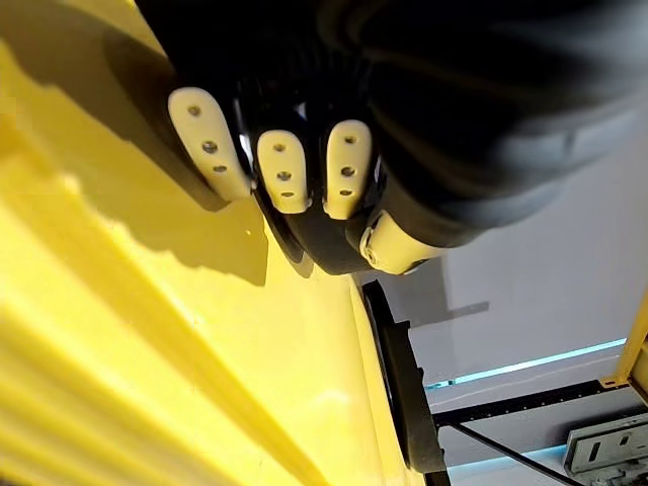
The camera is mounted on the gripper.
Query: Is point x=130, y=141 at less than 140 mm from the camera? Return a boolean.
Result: True
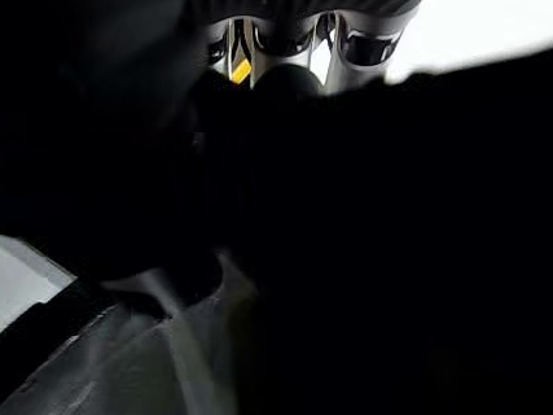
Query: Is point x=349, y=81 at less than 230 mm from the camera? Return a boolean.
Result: True
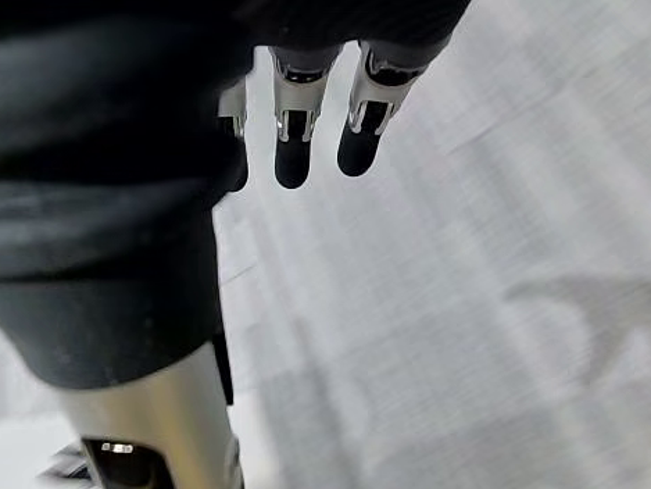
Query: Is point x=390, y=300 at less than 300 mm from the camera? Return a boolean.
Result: False
